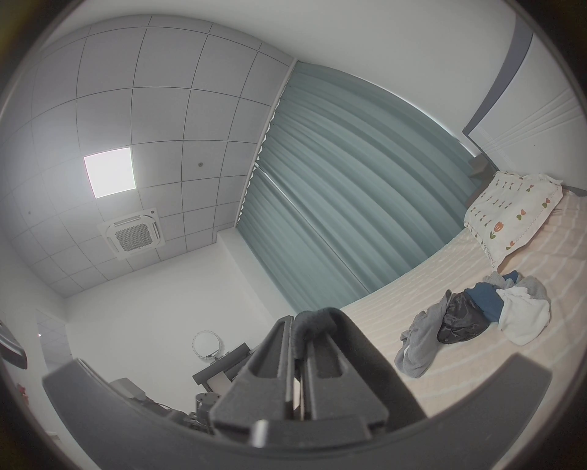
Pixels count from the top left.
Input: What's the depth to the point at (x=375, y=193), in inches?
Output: approximately 55.9in
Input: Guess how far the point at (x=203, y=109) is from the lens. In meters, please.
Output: approximately 1.340m
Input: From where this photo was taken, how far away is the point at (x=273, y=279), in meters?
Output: approximately 3.098m
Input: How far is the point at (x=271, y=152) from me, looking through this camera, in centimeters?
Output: approximately 219.5cm
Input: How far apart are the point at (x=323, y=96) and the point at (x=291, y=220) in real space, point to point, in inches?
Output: approximately 65.1in
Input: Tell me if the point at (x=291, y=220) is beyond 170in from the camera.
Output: no
